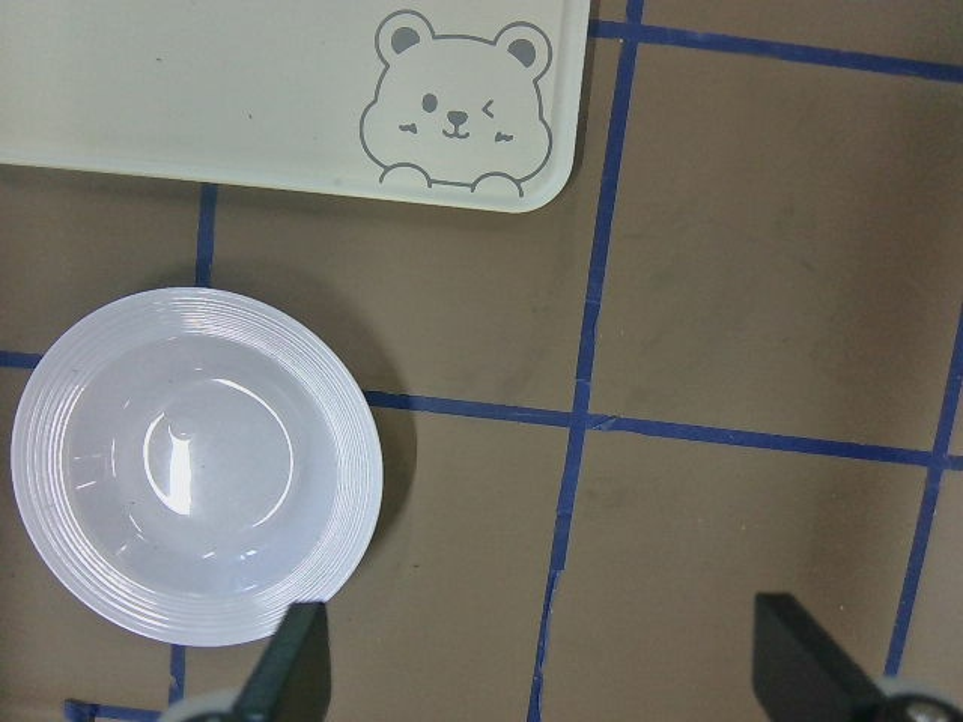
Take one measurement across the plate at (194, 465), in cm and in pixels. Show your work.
Physical size ≈ 22.2 cm
Edges: (43, 560), (346, 370)
Size in pixels = √((346 - 43)² + (560 - 370)²) = 358 px
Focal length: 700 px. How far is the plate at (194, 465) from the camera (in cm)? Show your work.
Distance from the camera = focal length × physical size / size in pixels = 700 × 22.2 / 358 = 43.4 cm
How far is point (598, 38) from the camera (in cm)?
41.6
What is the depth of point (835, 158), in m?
0.426
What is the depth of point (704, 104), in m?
0.422
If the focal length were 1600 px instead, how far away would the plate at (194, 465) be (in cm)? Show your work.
Distance from the camera = focal length × physical size / size in pixels = 1600 × 22.2 / 358 = 99.2 cm
